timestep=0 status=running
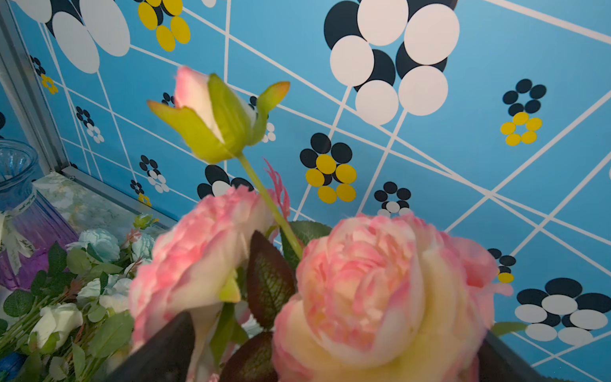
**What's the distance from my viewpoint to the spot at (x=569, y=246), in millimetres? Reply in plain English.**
I'd say 343 mm.

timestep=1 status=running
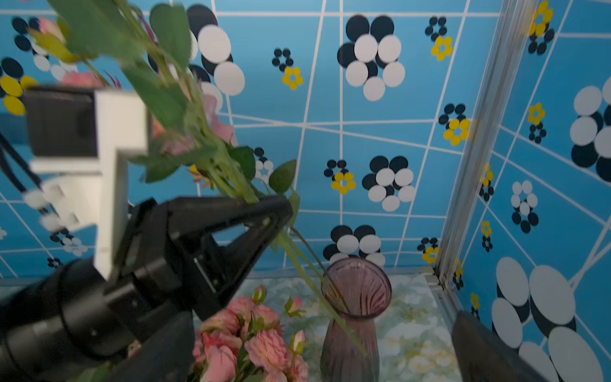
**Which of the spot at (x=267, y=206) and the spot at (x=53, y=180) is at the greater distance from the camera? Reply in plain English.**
The spot at (x=267, y=206) is the more distant one.

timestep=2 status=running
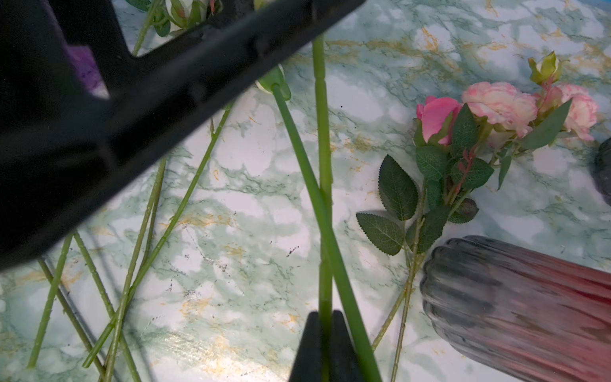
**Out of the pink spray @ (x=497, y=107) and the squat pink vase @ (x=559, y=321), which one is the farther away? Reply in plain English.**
the pink spray

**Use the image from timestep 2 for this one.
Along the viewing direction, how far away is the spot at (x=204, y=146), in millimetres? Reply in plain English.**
Roughly 306 mm.

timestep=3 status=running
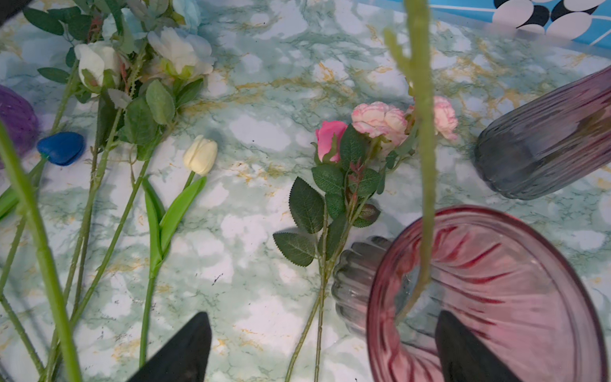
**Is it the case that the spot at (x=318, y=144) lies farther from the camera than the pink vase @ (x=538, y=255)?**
yes

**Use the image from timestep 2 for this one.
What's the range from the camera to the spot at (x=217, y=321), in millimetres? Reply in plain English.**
Approximately 278 mm.

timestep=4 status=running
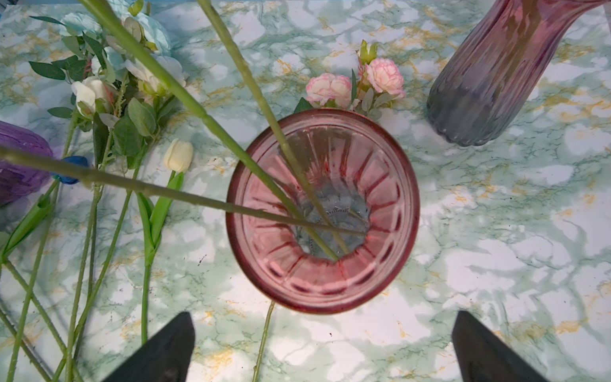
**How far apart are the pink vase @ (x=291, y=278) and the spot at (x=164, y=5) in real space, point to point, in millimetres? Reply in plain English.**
About 590 mm.

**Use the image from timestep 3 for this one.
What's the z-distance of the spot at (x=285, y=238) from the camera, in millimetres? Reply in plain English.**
Somewhere near 321 mm.

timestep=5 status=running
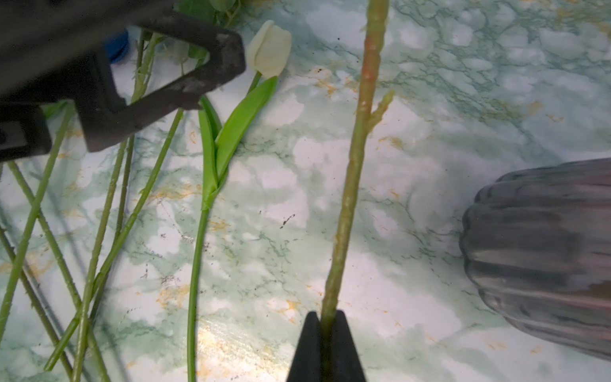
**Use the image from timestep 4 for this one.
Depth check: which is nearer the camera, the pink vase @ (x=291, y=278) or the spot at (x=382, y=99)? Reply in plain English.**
the pink vase @ (x=291, y=278)

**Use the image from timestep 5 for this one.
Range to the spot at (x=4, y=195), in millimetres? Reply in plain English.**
It's 264 mm away.

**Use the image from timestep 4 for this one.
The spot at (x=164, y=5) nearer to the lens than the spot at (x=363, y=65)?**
no

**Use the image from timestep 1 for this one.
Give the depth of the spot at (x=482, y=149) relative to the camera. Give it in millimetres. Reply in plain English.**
The depth is 515 mm.

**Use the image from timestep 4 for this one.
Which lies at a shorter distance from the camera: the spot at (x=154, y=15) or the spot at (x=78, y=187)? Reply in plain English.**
The spot at (x=78, y=187) is closer to the camera.

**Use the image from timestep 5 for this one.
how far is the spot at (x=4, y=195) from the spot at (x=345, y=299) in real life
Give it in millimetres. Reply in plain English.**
About 329 mm.

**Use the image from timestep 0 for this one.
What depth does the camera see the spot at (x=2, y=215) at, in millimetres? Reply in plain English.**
It's 352 mm away.

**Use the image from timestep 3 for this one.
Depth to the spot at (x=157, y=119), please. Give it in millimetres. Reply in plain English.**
Close to 340 mm.

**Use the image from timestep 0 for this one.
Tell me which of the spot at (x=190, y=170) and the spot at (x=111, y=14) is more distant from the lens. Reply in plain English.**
The spot at (x=190, y=170), it's more distant.

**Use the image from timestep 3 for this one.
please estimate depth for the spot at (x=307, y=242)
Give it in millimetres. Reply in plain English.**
That's 318 mm.

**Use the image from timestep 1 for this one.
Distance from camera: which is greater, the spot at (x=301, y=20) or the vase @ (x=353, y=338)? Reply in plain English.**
The spot at (x=301, y=20) sits farther back.

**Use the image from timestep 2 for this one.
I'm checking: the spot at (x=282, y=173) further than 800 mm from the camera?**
no

